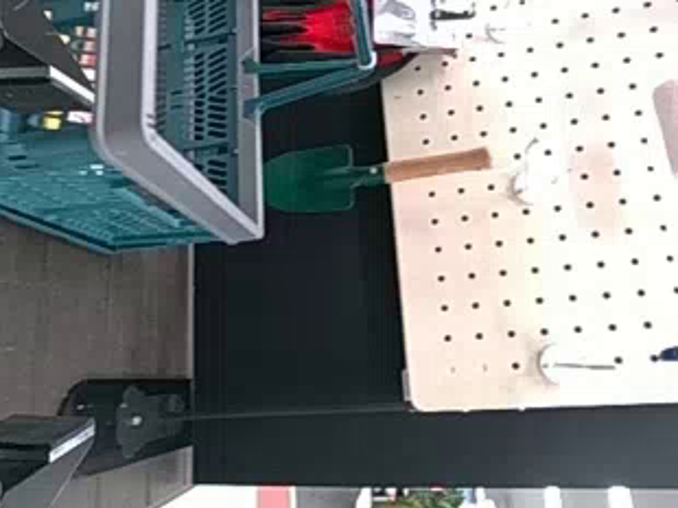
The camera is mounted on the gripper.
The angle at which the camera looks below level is 9°.
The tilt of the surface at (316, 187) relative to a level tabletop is 88°.
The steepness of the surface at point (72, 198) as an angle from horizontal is 88°.
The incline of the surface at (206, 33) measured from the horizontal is 89°.
